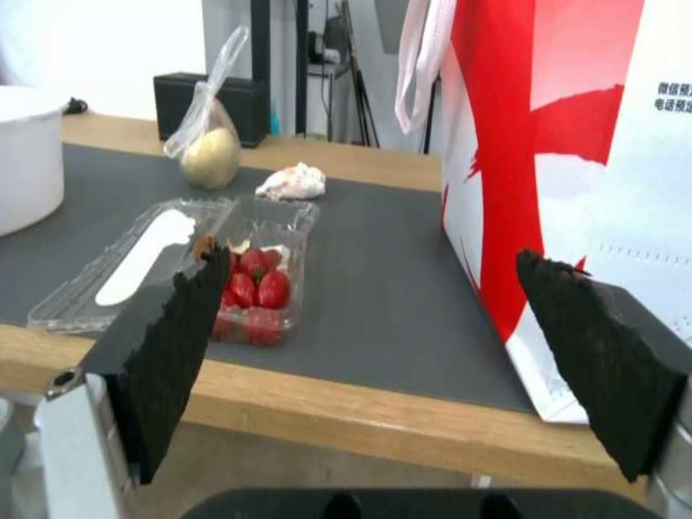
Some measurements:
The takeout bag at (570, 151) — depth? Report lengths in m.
0.212 metres
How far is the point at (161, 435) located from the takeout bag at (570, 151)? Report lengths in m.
0.237 metres
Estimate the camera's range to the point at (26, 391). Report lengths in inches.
10.7 inches
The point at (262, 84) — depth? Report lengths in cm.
78.9 centimetres
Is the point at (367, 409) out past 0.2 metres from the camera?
Yes
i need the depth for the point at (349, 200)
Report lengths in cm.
54.6 centimetres
